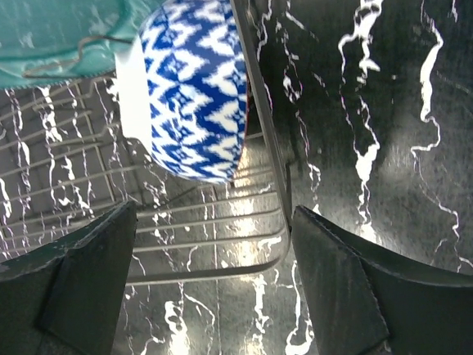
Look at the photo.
In the picture, is moving to the teal scalloped plate at 20,24 from the centre a move towards or away from the left edge?
A. towards
B. away from
A. towards
A crop window starts centred on the image; to bring it closer to the teal scalloped plate at 20,24, should it slide left or right?
A. right
B. left
B. left
